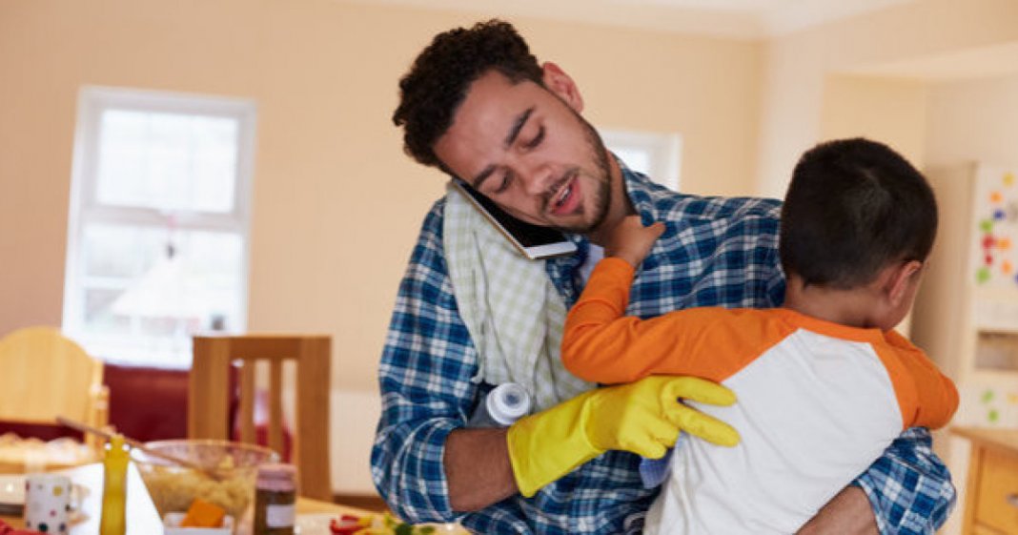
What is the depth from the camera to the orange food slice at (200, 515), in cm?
186.5
